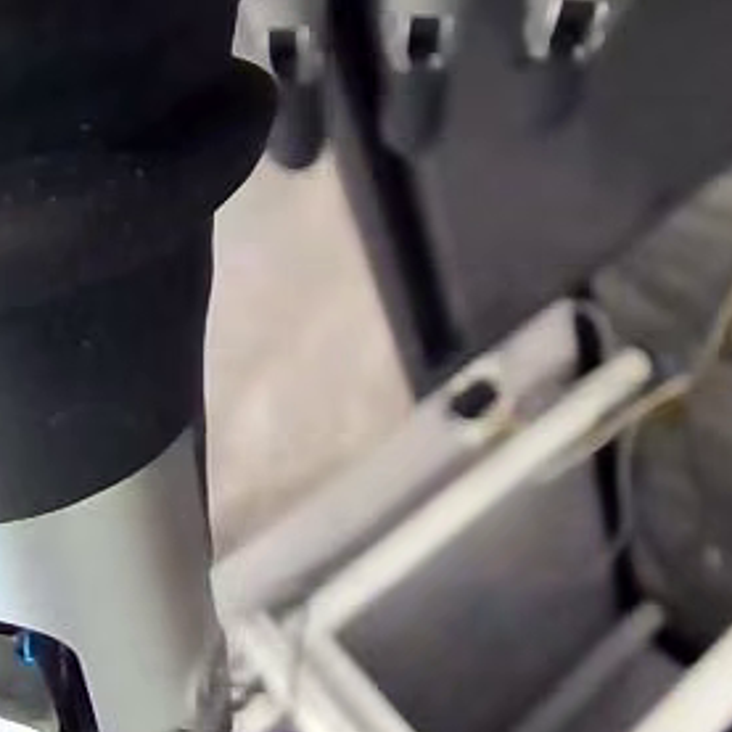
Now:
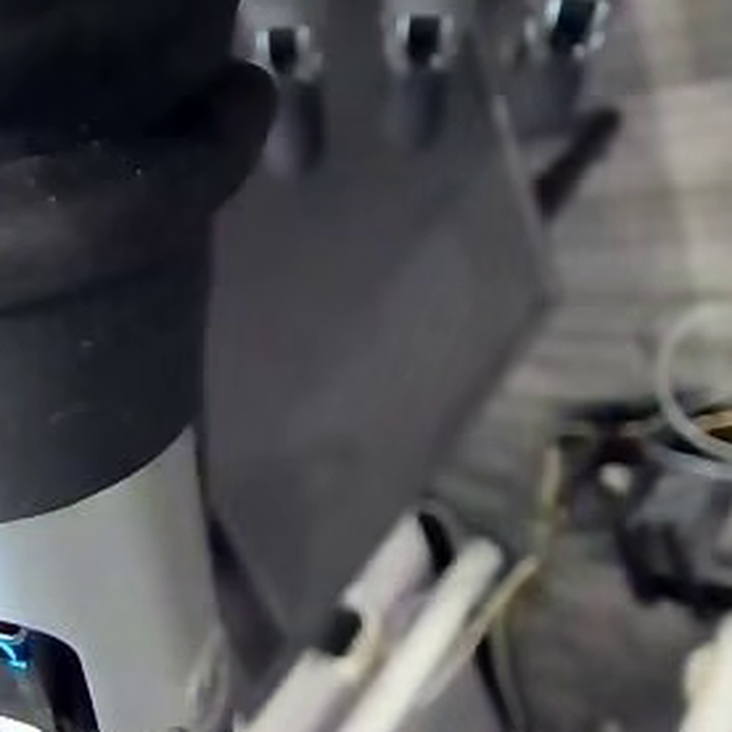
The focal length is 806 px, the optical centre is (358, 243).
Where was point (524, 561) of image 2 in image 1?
[675, 380]
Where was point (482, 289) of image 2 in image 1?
out of view
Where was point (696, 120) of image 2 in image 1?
out of view
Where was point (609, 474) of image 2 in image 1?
out of view
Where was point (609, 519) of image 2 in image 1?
out of view
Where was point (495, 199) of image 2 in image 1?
out of view
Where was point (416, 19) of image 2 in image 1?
on the gripper
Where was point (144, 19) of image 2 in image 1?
on the gripper
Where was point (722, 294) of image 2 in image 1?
out of view
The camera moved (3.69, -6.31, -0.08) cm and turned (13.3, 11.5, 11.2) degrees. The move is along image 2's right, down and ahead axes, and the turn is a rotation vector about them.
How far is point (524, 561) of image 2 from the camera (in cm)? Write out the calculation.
Match in image 1: (675, 380)
Lens distortion: small
Without the rotation = (675, 380) rotated by (-13.3, -11.5, -11.2) degrees = (551, 518)
Shift in y = 518 - 561 = -43 px
Pixels from centre = 518 - 243 = 275 px
Depth = (focal length * move down - pixels from centre * move ahead) / shift = (806 * (-6.31) - 275 * (-0.08)) / (-43) = (-5085.86 - (-22)) / (-43) = -5063.86 / (-43) = 117.8 cm
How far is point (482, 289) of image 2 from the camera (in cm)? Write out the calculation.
Match in image 1: out of view, so can't triangulate
Depth ≈ 55.9 cm
